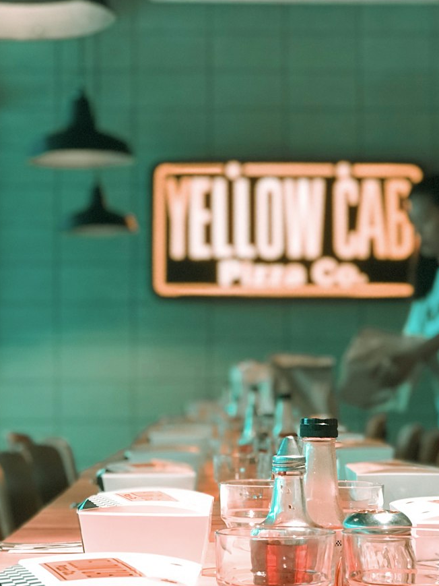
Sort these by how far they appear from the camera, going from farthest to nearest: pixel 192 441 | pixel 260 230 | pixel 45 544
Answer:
pixel 260 230 → pixel 192 441 → pixel 45 544

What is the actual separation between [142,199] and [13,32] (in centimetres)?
434

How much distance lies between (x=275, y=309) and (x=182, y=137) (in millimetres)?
1297

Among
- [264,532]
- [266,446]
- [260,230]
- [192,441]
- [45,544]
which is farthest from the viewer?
[260,230]

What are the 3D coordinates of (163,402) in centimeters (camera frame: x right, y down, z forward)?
(-36, 71, 736)

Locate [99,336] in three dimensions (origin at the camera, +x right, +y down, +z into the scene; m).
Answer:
(-0.78, 0.28, 7.41)

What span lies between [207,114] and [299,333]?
1577mm

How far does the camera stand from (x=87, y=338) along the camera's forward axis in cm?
741

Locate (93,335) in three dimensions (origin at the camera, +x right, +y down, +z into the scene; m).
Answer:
(-0.82, 0.28, 7.41)

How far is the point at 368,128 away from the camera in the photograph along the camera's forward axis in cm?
753

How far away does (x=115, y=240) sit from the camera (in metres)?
7.43

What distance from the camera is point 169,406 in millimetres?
7371

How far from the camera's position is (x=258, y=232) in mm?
7207

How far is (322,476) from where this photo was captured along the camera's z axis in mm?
1208

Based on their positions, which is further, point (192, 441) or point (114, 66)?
point (114, 66)

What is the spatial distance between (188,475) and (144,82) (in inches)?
229

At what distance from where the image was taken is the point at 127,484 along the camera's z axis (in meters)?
2.00

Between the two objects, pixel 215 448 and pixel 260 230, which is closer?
pixel 215 448

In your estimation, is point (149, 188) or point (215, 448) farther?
point (149, 188)

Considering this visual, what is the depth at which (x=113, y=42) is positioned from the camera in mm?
7573

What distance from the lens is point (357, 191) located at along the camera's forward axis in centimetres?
726

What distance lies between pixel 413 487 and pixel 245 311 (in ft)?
18.3

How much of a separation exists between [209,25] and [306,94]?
80 cm
